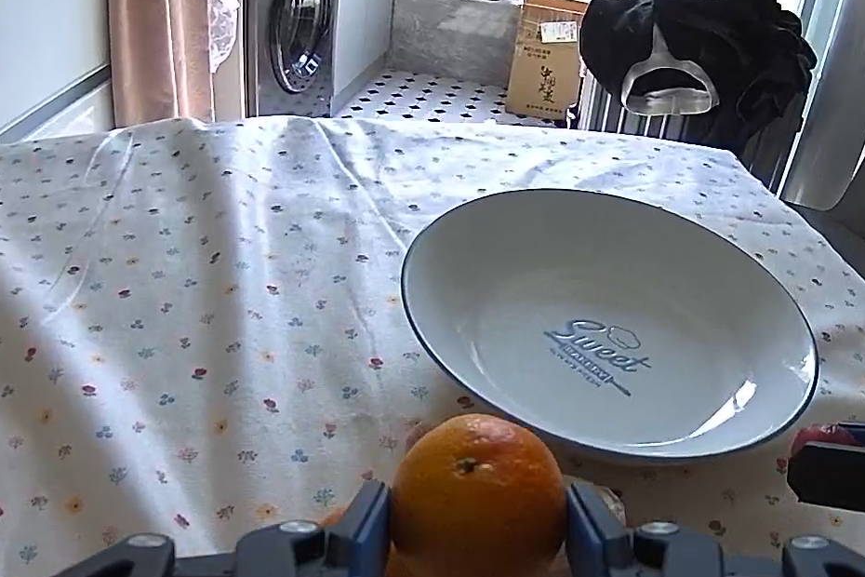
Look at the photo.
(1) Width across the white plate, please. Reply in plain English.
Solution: For the white plate, the width is 20.3 cm.
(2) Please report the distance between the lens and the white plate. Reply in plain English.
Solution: From the viewpoint of this photo, the white plate is 36.5 cm away.
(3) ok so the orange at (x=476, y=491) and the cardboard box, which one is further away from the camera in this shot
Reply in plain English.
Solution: Between the orange at (x=476, y=491) and the cardboard box, the more distant from the lens is the cardboard box.
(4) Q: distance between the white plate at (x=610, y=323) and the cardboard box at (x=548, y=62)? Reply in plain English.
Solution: The actual distance between the white plate at (x=610, y=323) and the cardboard box at (x=548, y=62) is close to 224.1 cm.
